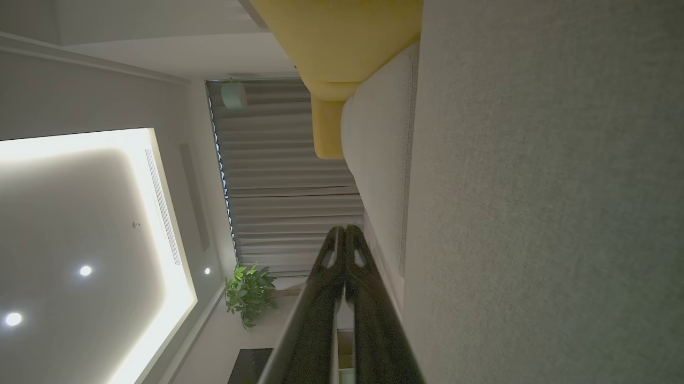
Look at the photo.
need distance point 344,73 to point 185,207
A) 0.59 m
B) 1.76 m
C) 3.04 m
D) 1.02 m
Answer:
C)
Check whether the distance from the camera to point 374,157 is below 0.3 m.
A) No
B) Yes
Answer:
A)
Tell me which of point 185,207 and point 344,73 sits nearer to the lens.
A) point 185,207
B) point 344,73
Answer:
B)
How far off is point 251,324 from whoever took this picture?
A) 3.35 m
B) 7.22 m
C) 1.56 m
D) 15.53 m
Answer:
A)
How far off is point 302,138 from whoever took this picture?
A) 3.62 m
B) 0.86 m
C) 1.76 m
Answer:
A)
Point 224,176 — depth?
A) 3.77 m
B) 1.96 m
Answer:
A)
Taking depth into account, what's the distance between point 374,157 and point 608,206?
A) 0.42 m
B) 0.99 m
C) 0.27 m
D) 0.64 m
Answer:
D)
